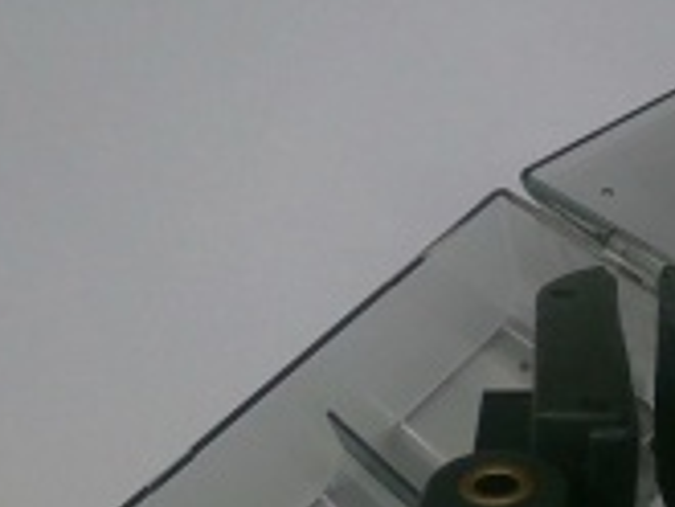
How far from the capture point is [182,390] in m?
0.251

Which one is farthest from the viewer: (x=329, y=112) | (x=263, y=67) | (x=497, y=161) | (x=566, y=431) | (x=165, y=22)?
(x=165, y=22)

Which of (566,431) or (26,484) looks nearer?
(566,431)

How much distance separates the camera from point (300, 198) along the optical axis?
0.286 meters

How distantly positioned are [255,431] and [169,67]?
0.193 meters

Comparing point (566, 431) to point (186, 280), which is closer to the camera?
point (566, 431)

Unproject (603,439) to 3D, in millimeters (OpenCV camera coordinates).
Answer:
(22, 15, 70)

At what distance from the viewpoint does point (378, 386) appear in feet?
0.680

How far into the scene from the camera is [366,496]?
0.211m

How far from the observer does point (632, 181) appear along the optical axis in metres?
0.252

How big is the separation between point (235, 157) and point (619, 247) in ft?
0.511

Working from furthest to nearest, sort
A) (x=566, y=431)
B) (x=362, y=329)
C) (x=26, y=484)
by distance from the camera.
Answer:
(x=26, y=484)
(x=362, y=329)
(x=566, y=431)

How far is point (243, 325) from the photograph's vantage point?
0.852ft

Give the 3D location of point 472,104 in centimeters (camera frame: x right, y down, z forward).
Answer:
(4.5, -4.9, 29.3)

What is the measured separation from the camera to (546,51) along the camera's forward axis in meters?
0.300

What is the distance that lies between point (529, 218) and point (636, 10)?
0.142 meters

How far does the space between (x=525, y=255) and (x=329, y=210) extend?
84 millimetres

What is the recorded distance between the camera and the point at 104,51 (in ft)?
1.189

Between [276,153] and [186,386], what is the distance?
87mm

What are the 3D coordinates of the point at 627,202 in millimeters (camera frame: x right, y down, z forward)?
(84, -15, 247)

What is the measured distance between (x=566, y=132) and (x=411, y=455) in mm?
118

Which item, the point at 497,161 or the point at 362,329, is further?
the point at 497,161

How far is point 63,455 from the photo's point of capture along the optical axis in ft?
0.814
